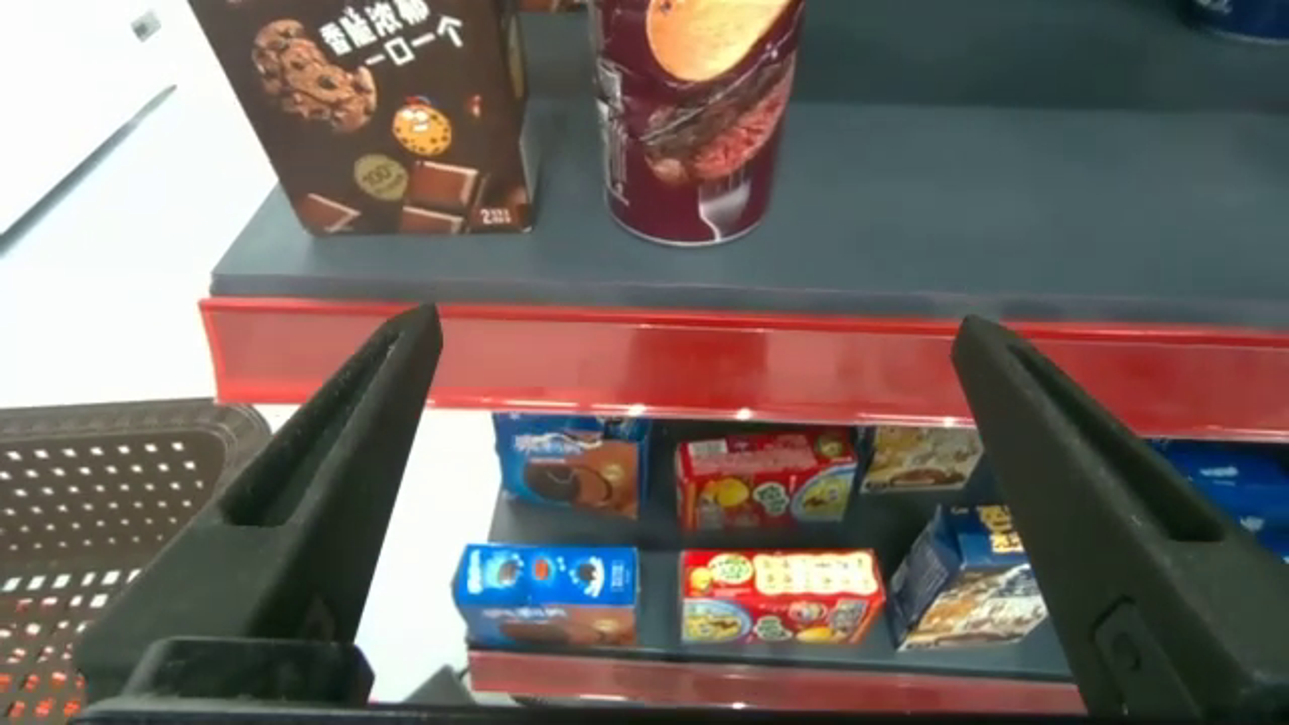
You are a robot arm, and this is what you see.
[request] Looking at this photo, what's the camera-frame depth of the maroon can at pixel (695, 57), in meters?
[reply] approximately 0.194 meters
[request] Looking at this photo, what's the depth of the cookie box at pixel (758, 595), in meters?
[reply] approximately 0.490 meters
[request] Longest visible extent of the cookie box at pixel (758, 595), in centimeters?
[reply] approximately 14.8 centimeters
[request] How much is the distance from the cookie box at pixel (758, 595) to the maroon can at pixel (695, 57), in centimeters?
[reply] approximately 40.0 centimeters
